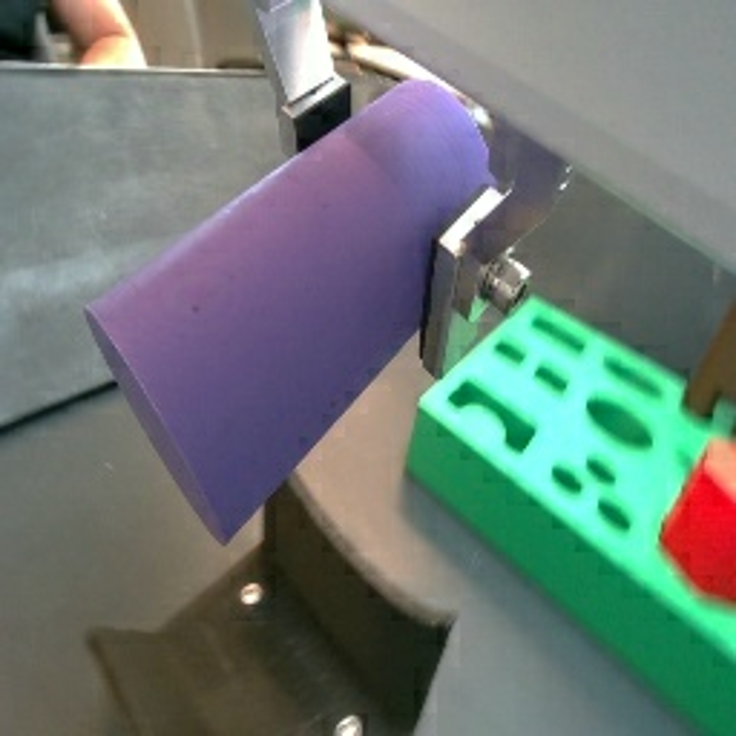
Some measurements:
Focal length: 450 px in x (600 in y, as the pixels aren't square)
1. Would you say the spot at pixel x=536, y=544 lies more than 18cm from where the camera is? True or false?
true
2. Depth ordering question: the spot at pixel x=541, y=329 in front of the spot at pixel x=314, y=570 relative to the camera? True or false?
false
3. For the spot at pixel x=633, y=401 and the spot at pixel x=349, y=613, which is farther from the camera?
spot at pixel x=633, y=401
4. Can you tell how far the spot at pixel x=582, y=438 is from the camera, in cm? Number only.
33.3
